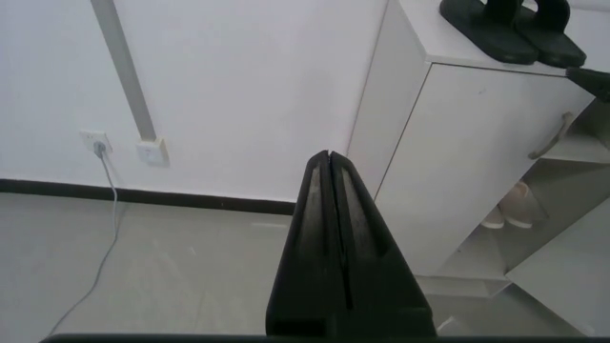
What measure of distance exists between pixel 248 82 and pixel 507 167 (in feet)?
1.587

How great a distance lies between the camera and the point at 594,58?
36.4 centimetres

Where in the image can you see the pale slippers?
[506,204]

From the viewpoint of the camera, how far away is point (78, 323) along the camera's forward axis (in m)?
0.701

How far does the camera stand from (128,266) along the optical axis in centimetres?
79.1

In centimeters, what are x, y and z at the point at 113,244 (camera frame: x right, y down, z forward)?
(-50.5, 18.4, 82.2)

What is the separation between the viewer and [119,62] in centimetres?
58.5

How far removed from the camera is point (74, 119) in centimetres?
69.7

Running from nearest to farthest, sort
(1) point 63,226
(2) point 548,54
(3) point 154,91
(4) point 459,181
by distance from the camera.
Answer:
(2) point 548,54
(4) point 459,181
(3) point 154,91
(1) point 63,226

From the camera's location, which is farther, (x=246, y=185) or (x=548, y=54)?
(x=246, y=185)

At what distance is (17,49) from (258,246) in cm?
66.8

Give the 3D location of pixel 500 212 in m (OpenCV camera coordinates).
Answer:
(0.422, 0.080, 0.657)

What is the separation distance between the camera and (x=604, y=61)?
0.363 metres

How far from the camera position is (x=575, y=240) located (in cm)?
61.3

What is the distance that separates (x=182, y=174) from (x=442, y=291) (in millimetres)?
776

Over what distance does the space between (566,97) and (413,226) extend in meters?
0.302

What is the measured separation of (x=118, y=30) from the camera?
0.552 metres

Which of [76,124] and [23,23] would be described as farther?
[76,124]
